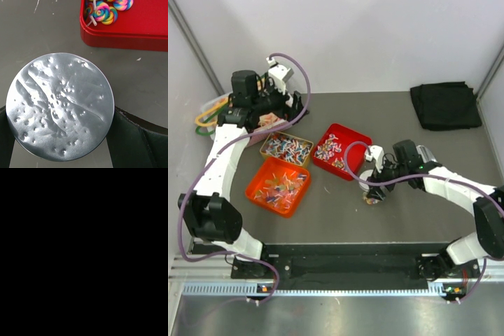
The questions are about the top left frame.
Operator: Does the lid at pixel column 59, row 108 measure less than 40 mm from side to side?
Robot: No.
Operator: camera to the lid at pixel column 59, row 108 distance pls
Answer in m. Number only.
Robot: 0.101
